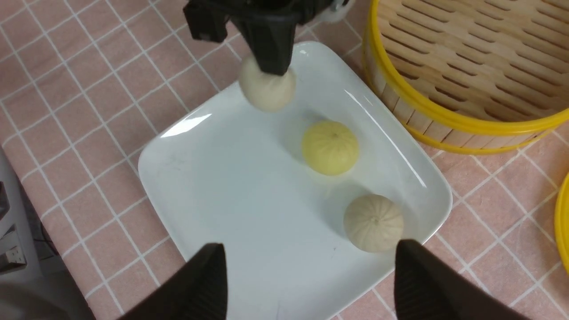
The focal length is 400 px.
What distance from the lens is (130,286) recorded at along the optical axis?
1.296 feet

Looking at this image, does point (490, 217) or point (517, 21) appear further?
point (517, 21)

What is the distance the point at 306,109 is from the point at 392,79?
0.099 m

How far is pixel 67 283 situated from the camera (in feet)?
1.413

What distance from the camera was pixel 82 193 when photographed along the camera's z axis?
42.7cm

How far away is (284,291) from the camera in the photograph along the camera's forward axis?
0.380 metres

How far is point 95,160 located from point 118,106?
66 mm

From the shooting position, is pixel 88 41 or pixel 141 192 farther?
pixel 88 41

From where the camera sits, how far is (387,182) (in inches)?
15.85

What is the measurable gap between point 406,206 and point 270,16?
23.3 centimetres

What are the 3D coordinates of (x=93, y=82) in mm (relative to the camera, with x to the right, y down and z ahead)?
(-230, -98, 467)

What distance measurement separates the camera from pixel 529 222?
1.265 feet

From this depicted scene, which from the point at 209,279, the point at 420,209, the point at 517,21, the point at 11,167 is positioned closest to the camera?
the point at 209,279

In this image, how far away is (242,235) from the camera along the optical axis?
39.9cm

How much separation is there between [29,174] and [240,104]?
241mm

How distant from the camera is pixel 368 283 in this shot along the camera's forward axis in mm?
373

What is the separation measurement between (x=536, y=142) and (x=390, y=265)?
196 mm

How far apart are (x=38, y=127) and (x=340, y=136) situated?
13.33 inches

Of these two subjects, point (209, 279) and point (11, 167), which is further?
point (11, 167)

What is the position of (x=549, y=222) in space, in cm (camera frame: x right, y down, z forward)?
(24.3, 5.2, 38.4)

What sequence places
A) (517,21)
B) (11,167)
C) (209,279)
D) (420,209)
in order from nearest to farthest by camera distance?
(209,279) < (420,209) < (517,21) < (11,167)

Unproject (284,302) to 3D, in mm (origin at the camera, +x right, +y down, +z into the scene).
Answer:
(-8, 125, 377)

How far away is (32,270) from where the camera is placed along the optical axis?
44.6 cm
